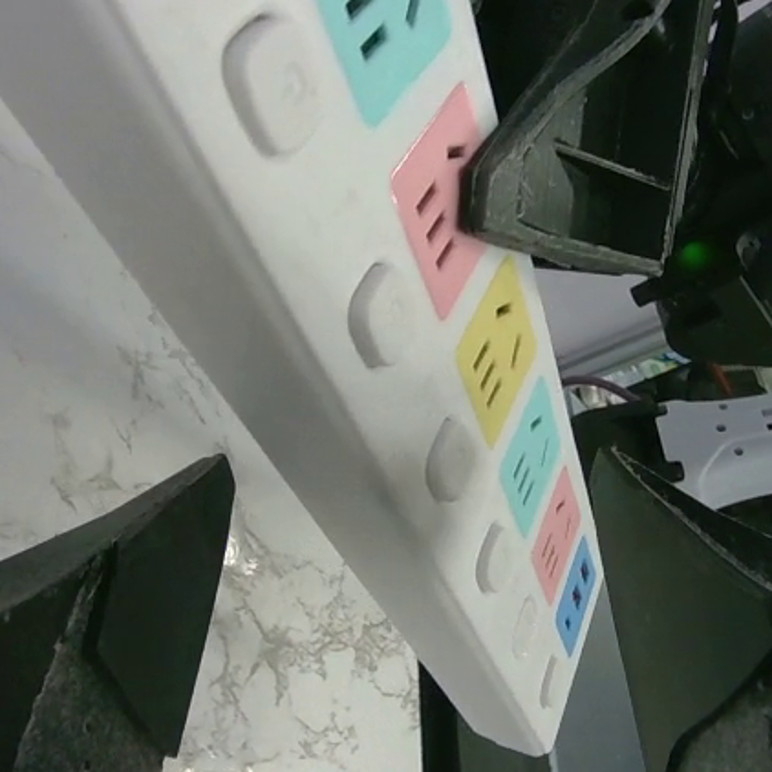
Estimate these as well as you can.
Q: With 2 centimetres more along my pointing direction, would I still be short of the socket @ <425, 182>? (yes/no)
A: Yes.
Q: Right or left: which way to slide the gripper toward the yellow outlet?
A: Right.
Q: Tell me the distance from the camera to the yellow outlet.
A: ~16.5 centimetres.
